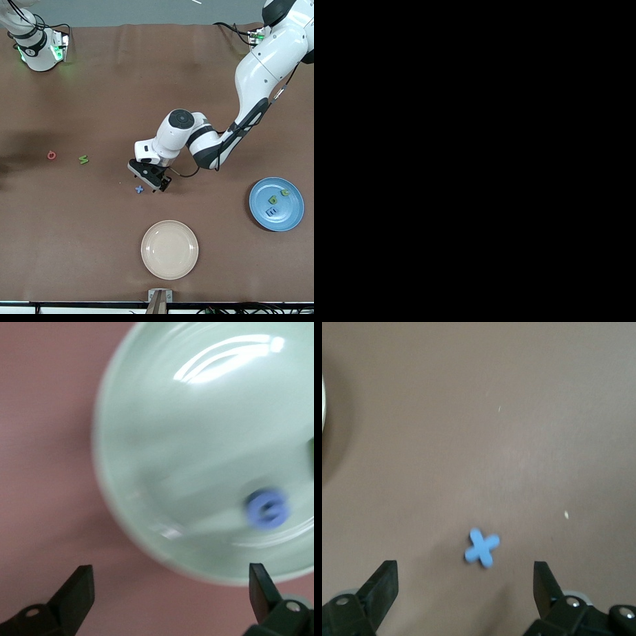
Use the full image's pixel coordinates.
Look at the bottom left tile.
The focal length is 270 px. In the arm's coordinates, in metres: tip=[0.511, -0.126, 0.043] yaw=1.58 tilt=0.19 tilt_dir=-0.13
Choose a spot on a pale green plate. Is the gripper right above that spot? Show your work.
Pale green plate: pixel (194, 409)
Spot straight below the gripper: (174, 542)
Gap right in the image ≈ 0.015 m
Gap up in the image ≈ 0.092 m
Image right, in the arm's axes = (cos(yaw), sin(yaw)) = (cos(1.58), sin(1.58)) = (-0.009, 1.000)
Image up, in the arm's axes = (-sin(yaw), cos(yaw)) = (-1.000, -0.009)
Move = gap right · image right + gap up · image up = 0.015 · (-0.009, 1.000) + 0.092 · (-1.000, -0.009) = (-0.092, 0.014) m
New position = tip + move = (0.511, -0.126) + (-0.092, 0.014) = (0.419, -0.112) m
Length of the move = √((-0.092)² + 0.014²) = 0.093 m
Lined up (within 0.02 m)? 0.093 ≥ 0.02, so no
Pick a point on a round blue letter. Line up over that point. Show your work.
Round blue letter: pixel (268, 509)
Spot straight below the gripper: (174, 542)
Gap right in the image ≈ 0.068 m
Gap up in the image ≈ 0.021 m
Image right, in the arm's axes = (cos(yaw), sin(yaw)) = (cos(1.58), sin(1.58)) = (-0.009, 1.000)
Image up, in the arm's axes = (-sin(yaw), cos(yaw)) = (-1.000, -0.009)
Move = gap right · image right + gap up · image up = 0.068 · (-0.009, 1.000) + 0.021 · (-1.000, -0.009) = (-0.022, 0.068) m
New position = tip + move = (0.511, -0.126) + (-0.022, 0.068) = (0.489, -0.058) m
Length of the move = √((-0.022)² + 0.068²) = 0.071 m
Lined up before the move (within 0.02 m)? 0.071 ≥ 0.02, so no
